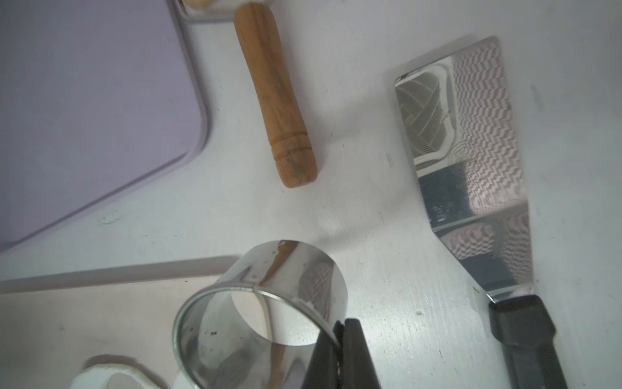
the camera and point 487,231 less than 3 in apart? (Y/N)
N
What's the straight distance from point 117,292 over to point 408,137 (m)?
It's about 0.294 m.
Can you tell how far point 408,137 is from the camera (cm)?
14.7 cm or so.
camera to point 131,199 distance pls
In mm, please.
Around 204 mm.
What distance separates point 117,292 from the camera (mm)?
Roughly 213 mm from the viewpoint.
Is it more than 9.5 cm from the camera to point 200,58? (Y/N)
Y
